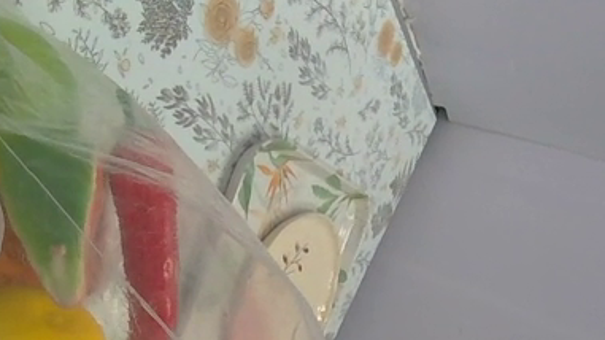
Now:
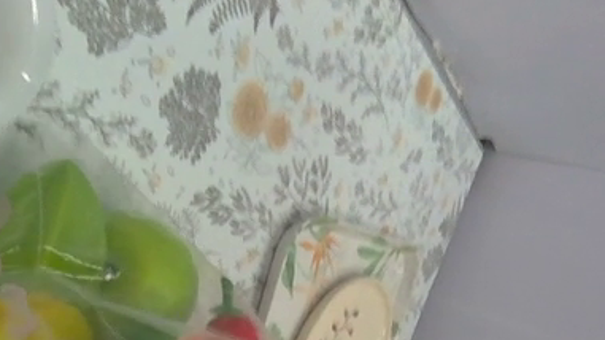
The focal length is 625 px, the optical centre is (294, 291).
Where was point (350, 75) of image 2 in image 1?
[318, 6]
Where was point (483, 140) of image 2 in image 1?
[437, 107]
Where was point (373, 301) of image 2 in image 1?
[324, 241]
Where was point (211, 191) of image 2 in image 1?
[179, 90]
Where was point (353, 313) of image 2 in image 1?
[304, 249]
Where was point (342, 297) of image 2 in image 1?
[294, 230]
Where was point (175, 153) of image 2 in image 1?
[147, 41]
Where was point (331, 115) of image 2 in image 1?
[297, 42]
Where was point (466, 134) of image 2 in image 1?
[422, 95]
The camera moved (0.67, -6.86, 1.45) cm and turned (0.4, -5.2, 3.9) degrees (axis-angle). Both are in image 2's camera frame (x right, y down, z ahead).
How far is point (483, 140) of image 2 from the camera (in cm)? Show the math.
In image 1: (437, 107)
Lens distortion: small
With the camera's turn undone = (437, 107) rotated by (-0.4, 5.2, -3.9) degrees = (485, 96)
Disparity in y = 96 - 140 = -44 px
Pixels from centre = 96 - 291 = -195 px
Depth = (focal length * move down - pixels from centre * move ahead) / disparity = (625 * (-6.86) - (-195) * 1.45) / (-44) = (-4287.5 - (-282.75)) / (-44) = -4004.75 / (-44) = 91.0 cm
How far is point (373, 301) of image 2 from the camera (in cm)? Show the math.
In image 1: (324, 241)
Lens distortion: small
With the camera's turn undone = (324, 241) rotated by (-0.4, 5.2, -3.9) degrees = (378, 241)
Disparity in y = 241 - 301 = -60 px
Pixels from centre = 241 - 291 = -50 px
Depth = (focal length * move down - pixels from centre * move ahead) / disparity = (625 * (-6.86) - (-50) * 1.45) / (-60) = (-4287.5 - (-72.5)) / (-60) = -4215 / (-60) = 70.2 cm
